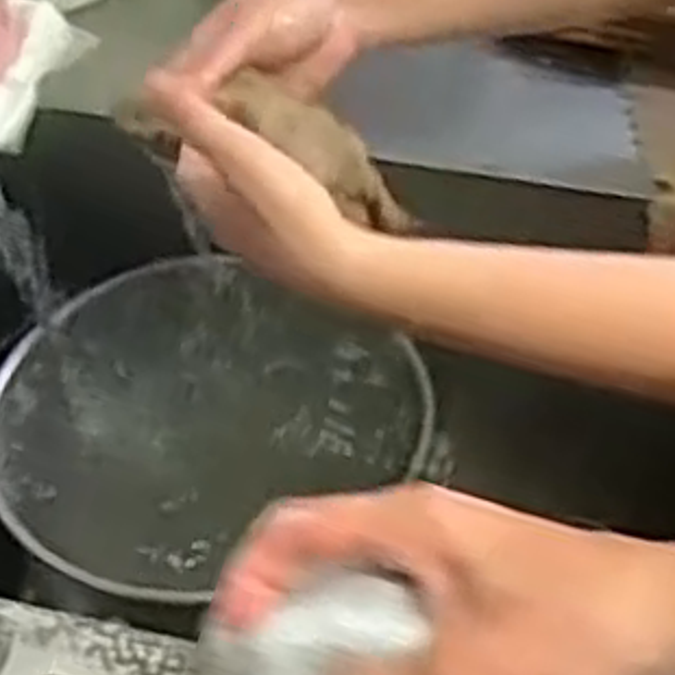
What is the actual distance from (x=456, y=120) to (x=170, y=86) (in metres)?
0.288

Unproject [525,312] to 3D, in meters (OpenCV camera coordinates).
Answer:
(0.074, -0.010, 0.543)

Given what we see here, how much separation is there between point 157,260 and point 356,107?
0.160 meters

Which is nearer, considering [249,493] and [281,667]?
[281,667]

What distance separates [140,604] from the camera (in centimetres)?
70.3

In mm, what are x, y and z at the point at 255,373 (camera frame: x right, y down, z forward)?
(-49, 22, 817)

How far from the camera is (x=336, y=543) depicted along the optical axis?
0.435m

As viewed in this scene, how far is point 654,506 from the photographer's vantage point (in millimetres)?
980

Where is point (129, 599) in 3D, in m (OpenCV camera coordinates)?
(-0.108, 0.136, 0.703)

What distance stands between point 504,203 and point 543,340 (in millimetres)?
261

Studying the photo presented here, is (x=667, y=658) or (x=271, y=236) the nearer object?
(x=667, y=658)

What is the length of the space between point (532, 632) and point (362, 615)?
0.055 m

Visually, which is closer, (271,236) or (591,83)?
(271,236)

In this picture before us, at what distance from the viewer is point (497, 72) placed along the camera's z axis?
2.792ft

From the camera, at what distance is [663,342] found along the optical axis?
1.738 feet

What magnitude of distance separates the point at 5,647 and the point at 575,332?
0.805ft

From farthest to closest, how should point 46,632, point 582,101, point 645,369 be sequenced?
1. point 582,101
2. point 645,369
3. point 46,632

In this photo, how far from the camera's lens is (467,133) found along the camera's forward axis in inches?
32.35

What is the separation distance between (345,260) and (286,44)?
0.587 feet

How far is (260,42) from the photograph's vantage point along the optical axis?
693mm

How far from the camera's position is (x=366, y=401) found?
2.643 ft

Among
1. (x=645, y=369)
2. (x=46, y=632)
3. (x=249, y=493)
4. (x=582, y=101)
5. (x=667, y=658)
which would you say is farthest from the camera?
(x=582, y=101)

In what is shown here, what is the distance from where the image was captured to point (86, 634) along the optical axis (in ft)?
1.494
